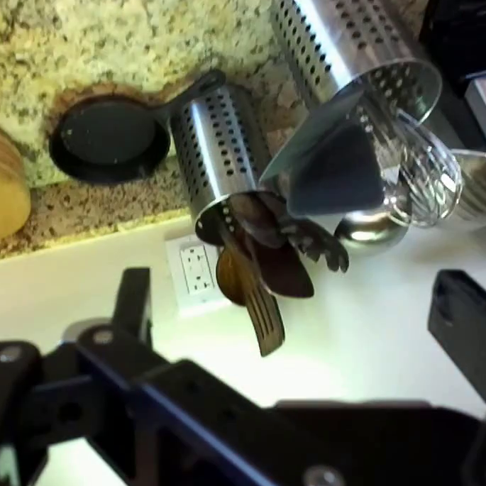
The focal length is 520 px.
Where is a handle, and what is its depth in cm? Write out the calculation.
Position in the image: (213, 79)
Opposite edges: (156, 118), (223, 73)
Size in pixels = √((223 − 156)² + (118 − 73)²) = 81 px
Real size ≈ 10.1 cm
Depth = focal length × real size / size in pixels = 520 × 10.1 / 81 = 64.8 cm
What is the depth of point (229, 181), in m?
0.578
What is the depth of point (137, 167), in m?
0.724
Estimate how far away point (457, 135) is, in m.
0.617
